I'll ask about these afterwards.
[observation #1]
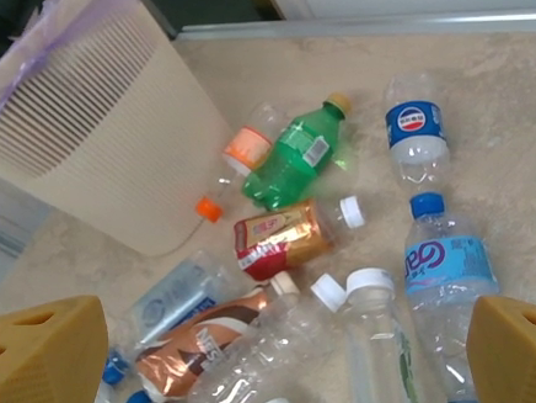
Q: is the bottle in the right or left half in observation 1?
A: Right.
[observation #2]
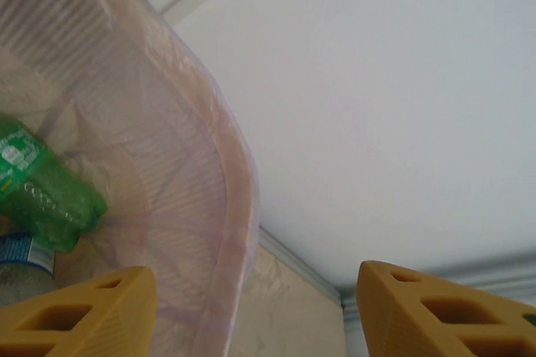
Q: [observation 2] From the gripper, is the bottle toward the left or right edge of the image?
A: Left.
